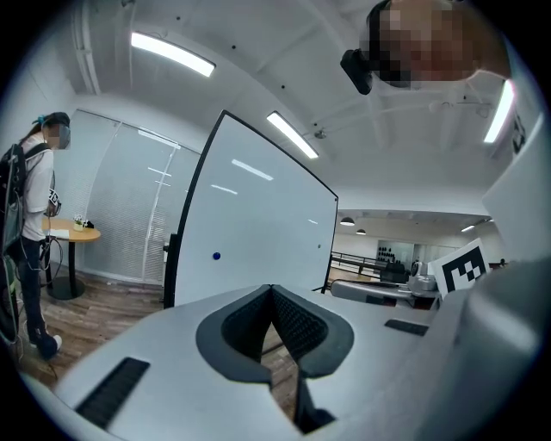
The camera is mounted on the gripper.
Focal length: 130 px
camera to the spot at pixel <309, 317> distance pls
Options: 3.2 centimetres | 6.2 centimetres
6.2 centimetres
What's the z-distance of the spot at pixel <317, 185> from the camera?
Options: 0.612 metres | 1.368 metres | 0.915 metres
0.915 metres
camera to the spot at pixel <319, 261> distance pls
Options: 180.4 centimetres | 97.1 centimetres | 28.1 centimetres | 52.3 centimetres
97.1 centimetres
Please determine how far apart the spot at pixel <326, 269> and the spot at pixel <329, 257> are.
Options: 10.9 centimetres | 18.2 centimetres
10.9 centimetres
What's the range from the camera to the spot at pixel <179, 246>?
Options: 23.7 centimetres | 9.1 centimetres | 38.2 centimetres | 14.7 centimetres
38.2 centimetres
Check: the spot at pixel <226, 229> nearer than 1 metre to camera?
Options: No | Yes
Yes
